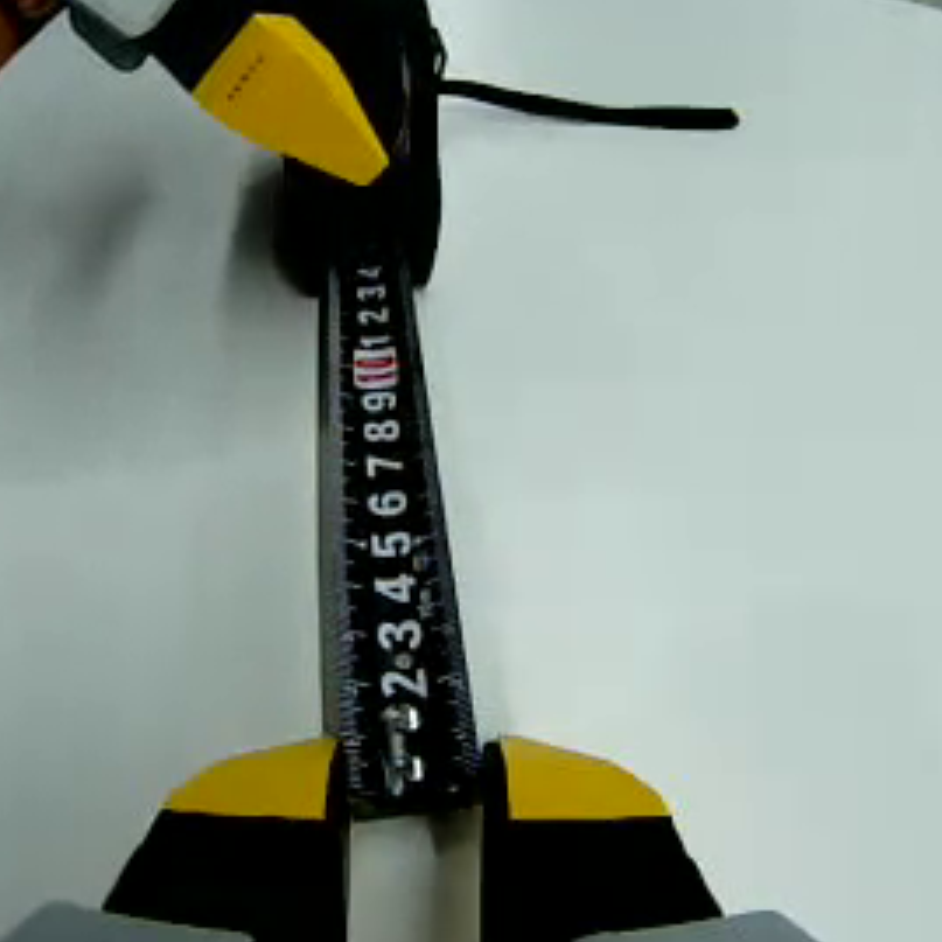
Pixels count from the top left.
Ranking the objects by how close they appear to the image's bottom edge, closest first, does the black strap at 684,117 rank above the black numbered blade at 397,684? no
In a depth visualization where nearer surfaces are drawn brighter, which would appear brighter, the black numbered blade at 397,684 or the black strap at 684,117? the black numbered blade
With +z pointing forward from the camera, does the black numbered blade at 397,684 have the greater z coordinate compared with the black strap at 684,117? no
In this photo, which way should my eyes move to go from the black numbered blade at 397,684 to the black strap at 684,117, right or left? right
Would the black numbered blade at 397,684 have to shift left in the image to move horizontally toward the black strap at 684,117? no
